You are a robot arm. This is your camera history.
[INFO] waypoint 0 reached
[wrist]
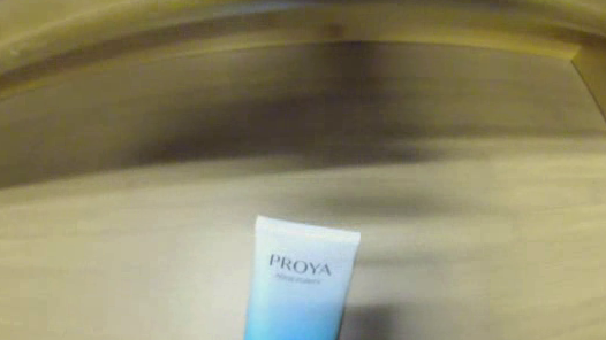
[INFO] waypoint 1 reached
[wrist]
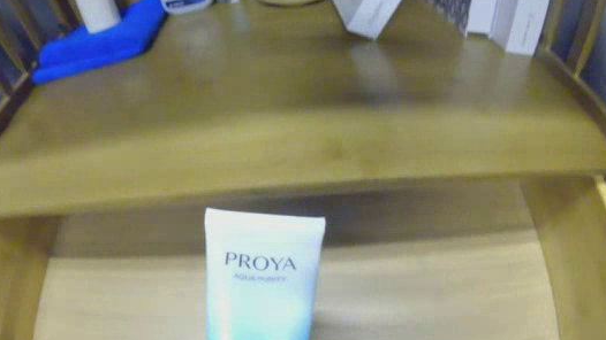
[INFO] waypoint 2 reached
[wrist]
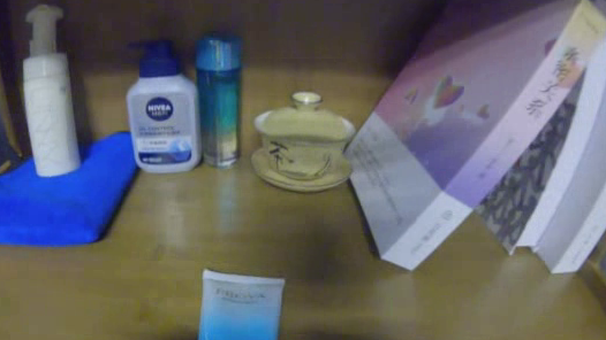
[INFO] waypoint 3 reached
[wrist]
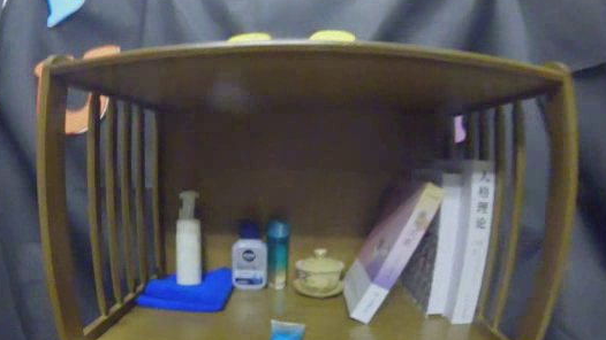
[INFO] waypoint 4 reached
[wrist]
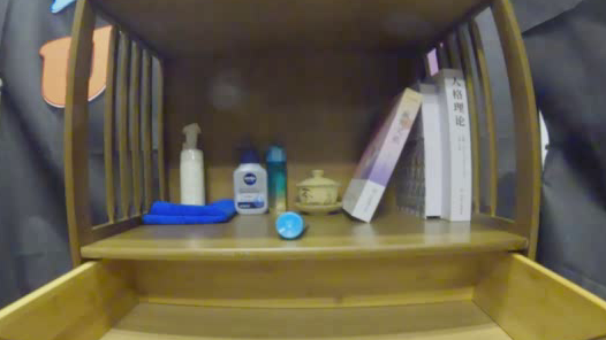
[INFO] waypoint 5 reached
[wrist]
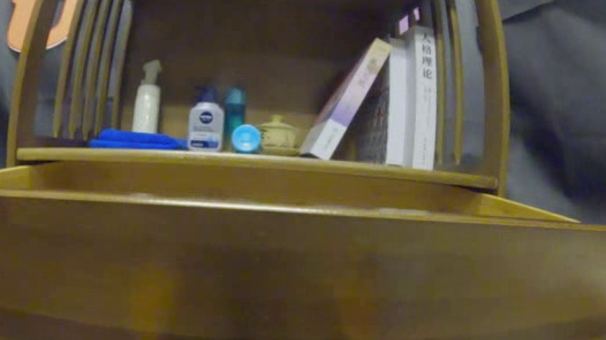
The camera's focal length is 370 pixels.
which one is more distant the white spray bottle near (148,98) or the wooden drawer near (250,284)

The white spray bottle.

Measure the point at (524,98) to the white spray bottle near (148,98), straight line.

970 millimeters.

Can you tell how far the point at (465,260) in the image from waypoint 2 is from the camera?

245 millimeters.

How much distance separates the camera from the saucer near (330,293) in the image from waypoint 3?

578 millimeters.

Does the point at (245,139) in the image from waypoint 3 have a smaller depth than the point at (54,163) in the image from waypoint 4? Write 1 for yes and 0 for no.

1

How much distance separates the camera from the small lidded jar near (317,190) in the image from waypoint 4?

641 millimeters.

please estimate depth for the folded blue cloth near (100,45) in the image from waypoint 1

322 millimeters.

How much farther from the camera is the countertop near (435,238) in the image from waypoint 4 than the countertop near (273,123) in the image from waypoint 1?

167 millimeters.

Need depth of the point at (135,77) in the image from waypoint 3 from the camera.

396 millimeters.

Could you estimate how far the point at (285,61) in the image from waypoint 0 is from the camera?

228 millimeters.

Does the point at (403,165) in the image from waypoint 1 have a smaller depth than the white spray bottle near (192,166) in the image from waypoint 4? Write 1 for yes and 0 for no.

1

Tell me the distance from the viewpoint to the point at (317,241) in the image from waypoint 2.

252 millimeters.

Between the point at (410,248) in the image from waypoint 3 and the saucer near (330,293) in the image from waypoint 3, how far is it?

177 millimeters.

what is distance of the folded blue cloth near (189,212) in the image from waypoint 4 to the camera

567 millimeters.

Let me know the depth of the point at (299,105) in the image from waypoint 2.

299 millimeters.

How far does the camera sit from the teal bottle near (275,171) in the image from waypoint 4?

692 millimeters.

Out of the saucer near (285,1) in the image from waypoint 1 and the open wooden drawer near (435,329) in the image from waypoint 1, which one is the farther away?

The saucer.

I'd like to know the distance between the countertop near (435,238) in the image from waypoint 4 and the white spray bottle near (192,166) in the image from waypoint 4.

450 millimeters.

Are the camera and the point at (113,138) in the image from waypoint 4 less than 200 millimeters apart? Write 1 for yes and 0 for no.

0

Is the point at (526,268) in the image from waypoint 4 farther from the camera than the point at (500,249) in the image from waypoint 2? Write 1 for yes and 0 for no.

1

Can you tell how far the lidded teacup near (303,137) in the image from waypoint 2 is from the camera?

284 millimeters.

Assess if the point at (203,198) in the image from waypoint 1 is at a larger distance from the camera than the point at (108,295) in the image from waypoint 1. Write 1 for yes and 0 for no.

0

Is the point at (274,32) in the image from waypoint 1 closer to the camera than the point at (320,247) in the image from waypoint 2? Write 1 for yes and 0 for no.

0

